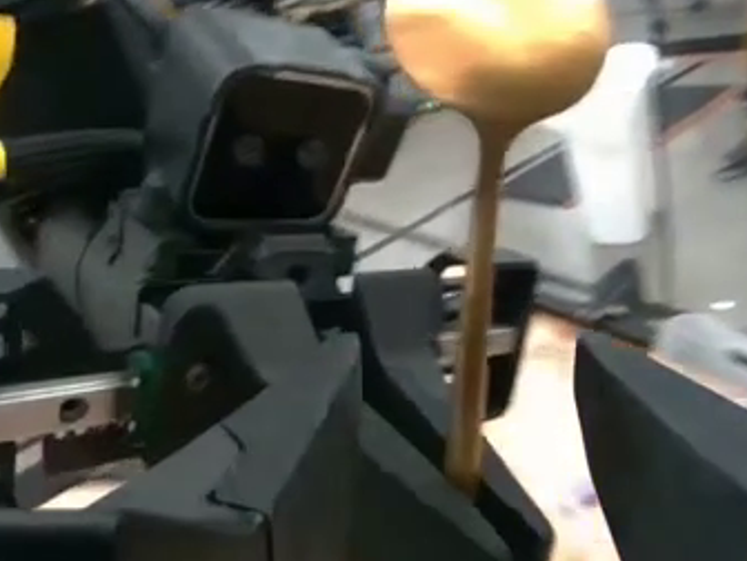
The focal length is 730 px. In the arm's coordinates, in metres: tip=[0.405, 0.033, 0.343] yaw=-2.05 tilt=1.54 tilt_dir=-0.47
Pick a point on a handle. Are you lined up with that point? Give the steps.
Handle: pixel (465, 412)
Going straight down, the gripper lands at: (540, 552)
Error right in the image ≈ -0.006 m
Error up in the image ≈ 0.015 m
Image right, in the arm's axes = (cos(yaw), sin(yaw)) = (cos(-2.05), sin(-2.05)) = (-0.461, -0.887)
Image up, in the arm's axes = (-sin(yaw), cos(yaw)) = (0.887, -0.461)
Move = error right · image right + error up · image up = -0.006 · (-0.461, -0.887) + 0.015 · (0.887, -0.461) = (0.016, -0.002) m
Goal = tip + move = (0.405, 0.033) + (0.016, -0.002) = (0.421, 0.031) m
Distance to move = √(0.016² + (-0.002)²) = 0.016 m
Lined up (within 0.02 m)? 0.016 < 0.02, so yes
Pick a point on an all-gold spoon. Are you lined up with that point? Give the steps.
All-gold spoon: pixel (494, 10)
Going straight down, the gripper lands at: (540, 552)
Error right in the image ≈ 0.017 m (measured parallel to the ground, though from here the point appears left of the landing spot)
Error up in the image ≈ 0.029 m
Image right, in the arm's axes = (cos(yaw), sin(yaw)) = (cos(-2.05), sin(-2.05)) = (-0.461, -0.887)
Image up, in the arm's axes = (-sin(yaw), cos(yaw)) = (0.887, -0.461)
Move = error right · image right + error up · image up = 0.017 · (-0.461, -0.887) + 0.029 · (0.887, -0.461) = (0.018, -0.028) m
Goal = tip + move = (0.405, 0.033) + (0.018, -0.028) = (0.423, 0.005) m
Distance to move = √(0.018² + (-0.028)²) = 0.033 m
Lined up (within 0.02 m)? 0.033 ≥ 0.02, so no
